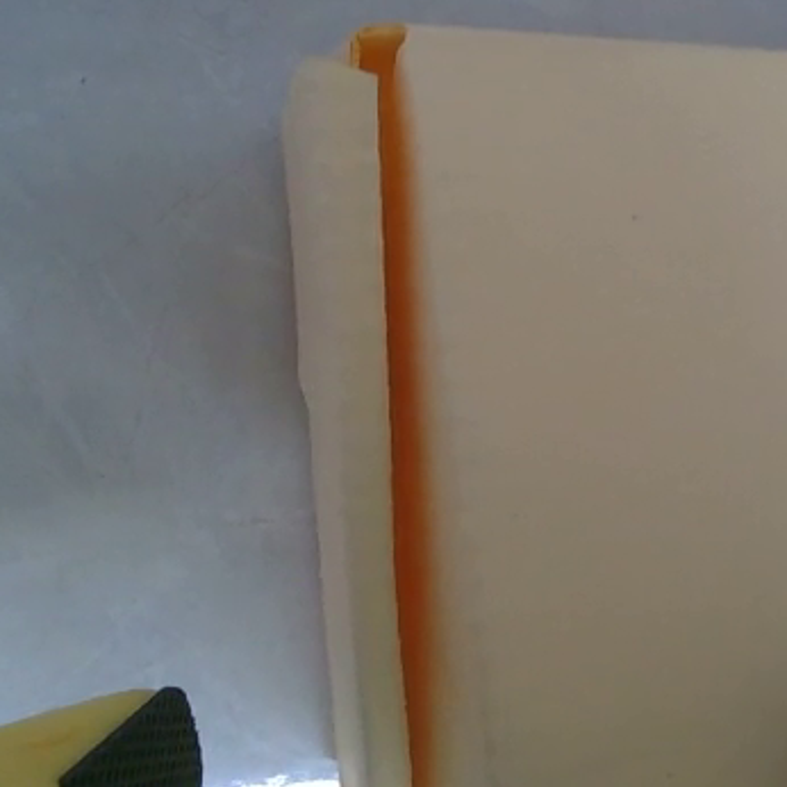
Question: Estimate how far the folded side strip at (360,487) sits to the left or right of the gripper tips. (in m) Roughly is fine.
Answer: left by 0.02

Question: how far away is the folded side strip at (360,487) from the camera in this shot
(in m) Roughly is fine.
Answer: 0.09

